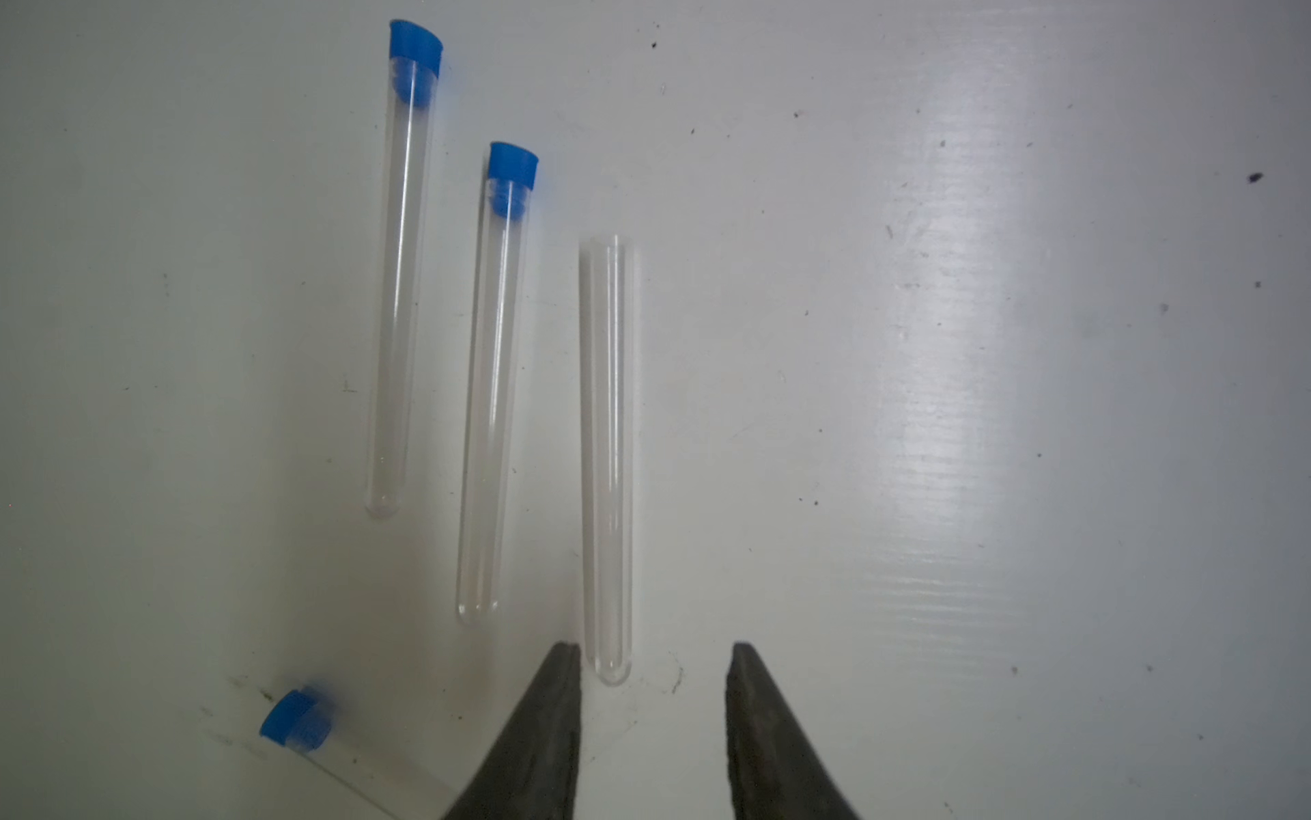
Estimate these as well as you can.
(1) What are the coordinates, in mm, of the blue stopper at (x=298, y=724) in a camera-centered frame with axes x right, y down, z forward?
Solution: -139, 115, 178
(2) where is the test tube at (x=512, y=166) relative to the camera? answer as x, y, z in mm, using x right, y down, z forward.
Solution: -49, -78, 157
